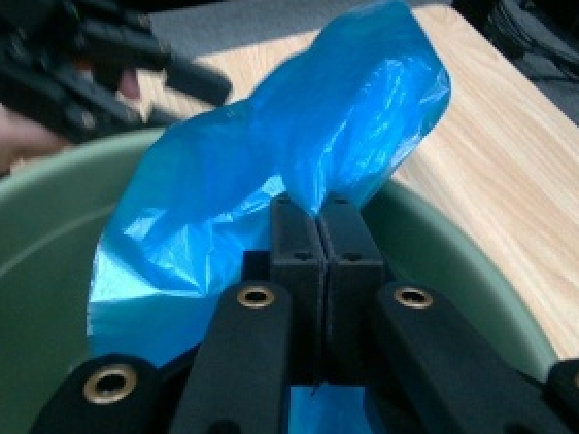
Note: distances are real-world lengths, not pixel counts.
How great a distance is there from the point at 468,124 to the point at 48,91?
0.393 metres

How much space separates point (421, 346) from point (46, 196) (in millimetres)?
151

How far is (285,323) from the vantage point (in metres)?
0.067

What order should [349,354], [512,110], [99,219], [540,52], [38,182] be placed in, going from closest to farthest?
[349,354] < [38,182] < [99,219] < [512,110] < [540,52]

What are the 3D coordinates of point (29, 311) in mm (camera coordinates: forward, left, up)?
(179, 107, -39)

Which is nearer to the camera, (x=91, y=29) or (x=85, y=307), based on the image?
(x=85, y=307)

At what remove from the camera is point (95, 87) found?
223 mm

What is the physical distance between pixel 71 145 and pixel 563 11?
1579mm

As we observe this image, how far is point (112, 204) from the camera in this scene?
18.3cm

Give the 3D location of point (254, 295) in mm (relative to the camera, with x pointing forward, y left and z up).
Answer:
(75, 6, -13)

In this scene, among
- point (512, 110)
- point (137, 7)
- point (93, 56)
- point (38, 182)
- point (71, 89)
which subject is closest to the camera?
point (38, 182)

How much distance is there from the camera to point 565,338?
34.3 cm

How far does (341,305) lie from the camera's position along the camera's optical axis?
0.083m

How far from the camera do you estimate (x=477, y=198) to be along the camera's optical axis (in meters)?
0.410

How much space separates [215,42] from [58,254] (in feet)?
4.650

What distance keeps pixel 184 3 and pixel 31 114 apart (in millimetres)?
1160

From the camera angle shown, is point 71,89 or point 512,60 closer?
point 71,89

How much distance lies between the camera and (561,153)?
44.5 centimetres

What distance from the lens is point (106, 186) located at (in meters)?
0.176

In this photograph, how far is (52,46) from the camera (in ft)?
0.736

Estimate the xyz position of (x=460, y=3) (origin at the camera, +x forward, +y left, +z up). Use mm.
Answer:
(1413, -533, 671)

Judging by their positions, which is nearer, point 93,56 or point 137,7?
point 93,56

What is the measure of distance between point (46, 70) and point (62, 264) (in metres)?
0.100
